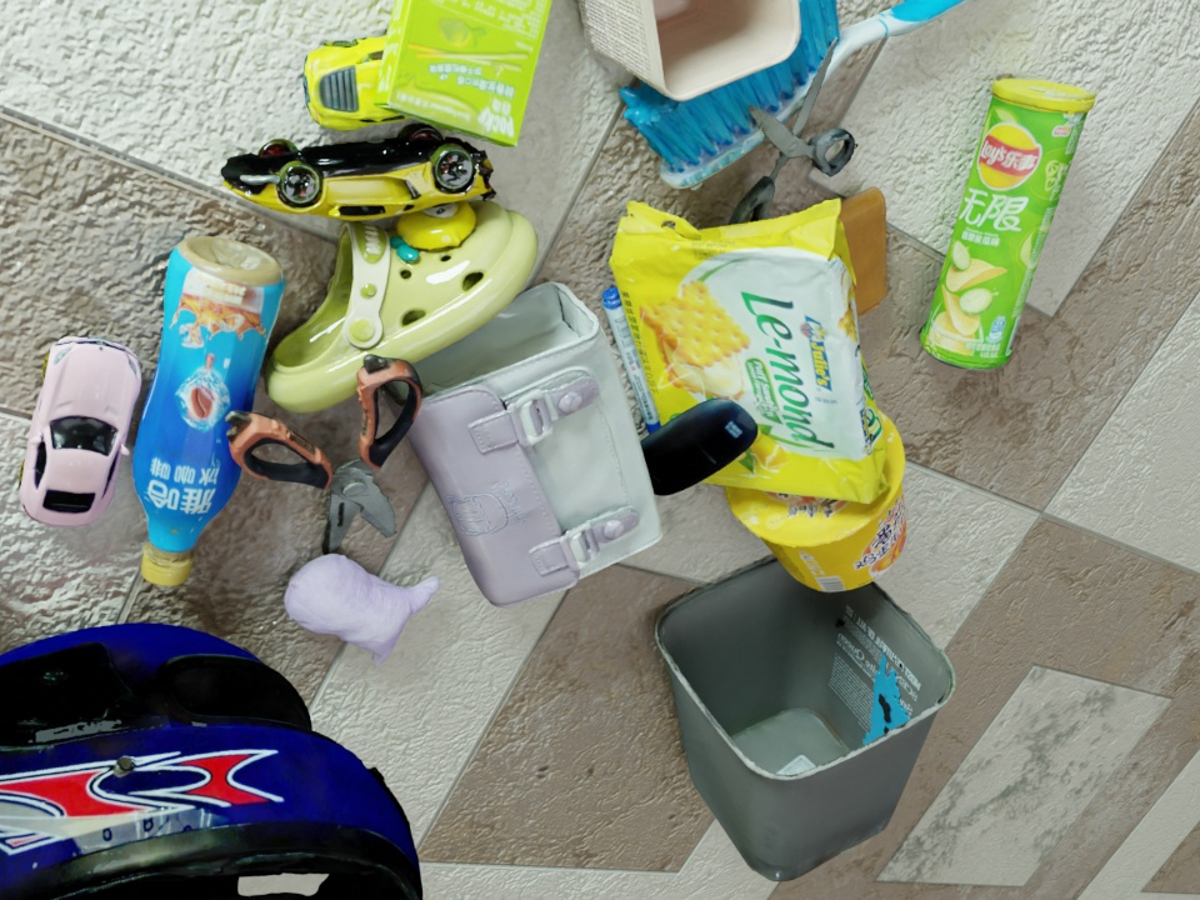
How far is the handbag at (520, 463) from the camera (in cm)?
79.0
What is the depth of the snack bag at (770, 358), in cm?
79.7
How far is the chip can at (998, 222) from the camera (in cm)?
88.2
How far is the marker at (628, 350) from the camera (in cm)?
83.9
